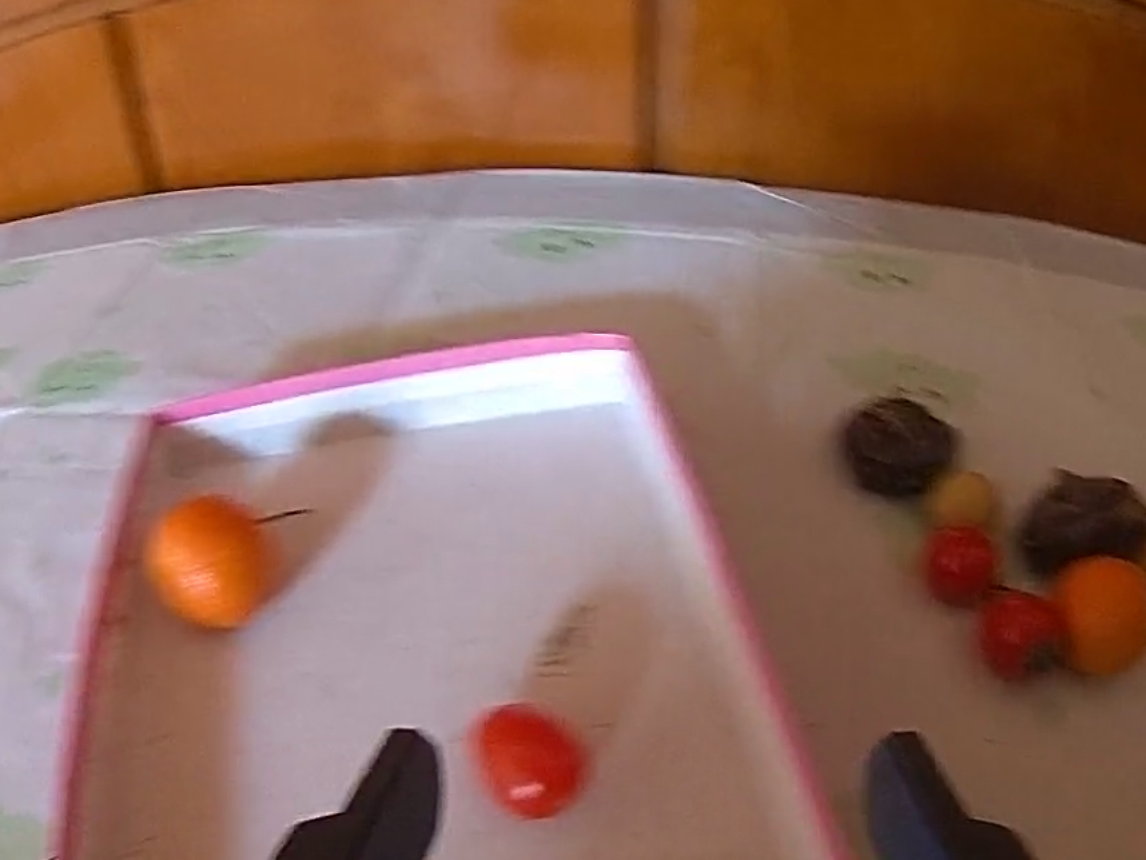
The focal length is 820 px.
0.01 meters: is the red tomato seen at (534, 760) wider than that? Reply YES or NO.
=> YES
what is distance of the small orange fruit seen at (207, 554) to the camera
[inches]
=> 8.5
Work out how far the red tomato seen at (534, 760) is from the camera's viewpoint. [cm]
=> 19.3
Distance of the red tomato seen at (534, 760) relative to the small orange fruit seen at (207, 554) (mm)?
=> 114
